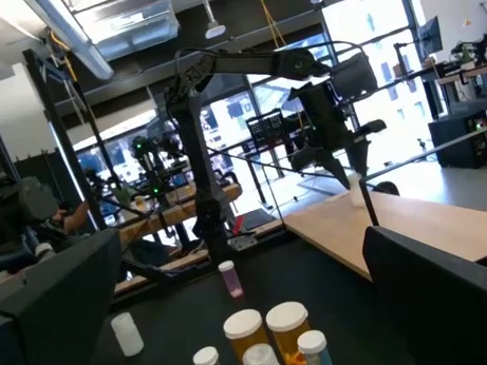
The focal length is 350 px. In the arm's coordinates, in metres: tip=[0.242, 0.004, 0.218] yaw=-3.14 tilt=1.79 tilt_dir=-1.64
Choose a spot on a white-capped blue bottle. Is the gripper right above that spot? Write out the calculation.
White-capped blue bottle: at (312, 343)
Spot straight below the gripper: below the picture
Gap right in the picture ≈ 0.021 m
Gap up in the picture ≈ 0.192 m
Picture right, in the arm's axes = (cos(yaw), sin(yaw)) = (cos(-3.14), sin(-3.14)) = (-1.000, -0.002)
Picture up, in the arm's axes = (-sin(yaw), cos(yaw)) = (0.002, -1.000)
Move = gap right · picture right + gap up · picture up = 0.021 · (-1.000, -0.002) + 0.192 · (0.002, -1.000) = (-0.021, -0.192) m
New position = tip + move = (0.242, 0.004) + (-0.021, -0.192) = (0.221, -0.188) m
Distance to move = √((-0.021)² + (-0.192)²) = 0.193 m
Lined up (within 0.02 m)? 0.193 ≥ 0.02, so no
